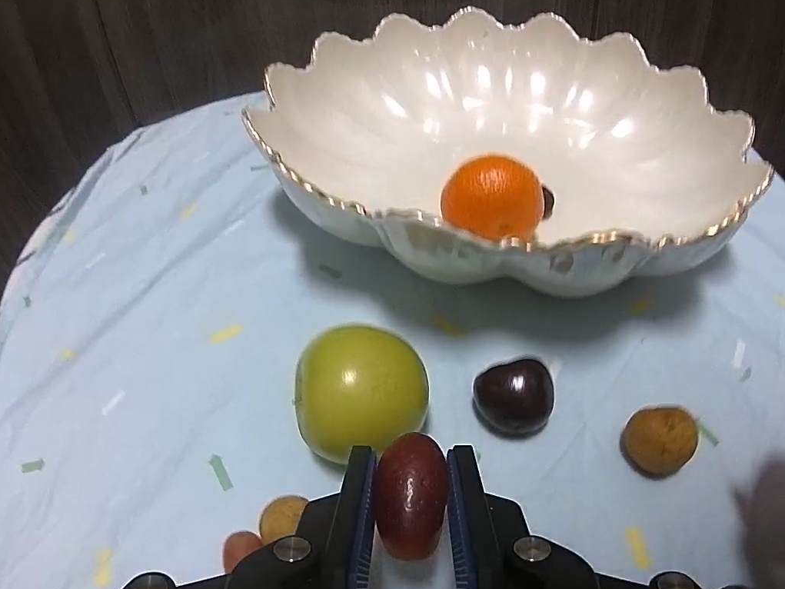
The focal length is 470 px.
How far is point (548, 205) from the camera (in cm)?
23.8
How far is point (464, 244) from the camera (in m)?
0.151
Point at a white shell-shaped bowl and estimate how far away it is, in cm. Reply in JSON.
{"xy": [367, 131], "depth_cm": 29.0}
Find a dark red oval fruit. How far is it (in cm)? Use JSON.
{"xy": [409, 478], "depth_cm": 10.7}
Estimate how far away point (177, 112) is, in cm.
50.3
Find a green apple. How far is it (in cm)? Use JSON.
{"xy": [362, 385], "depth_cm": 14.4}
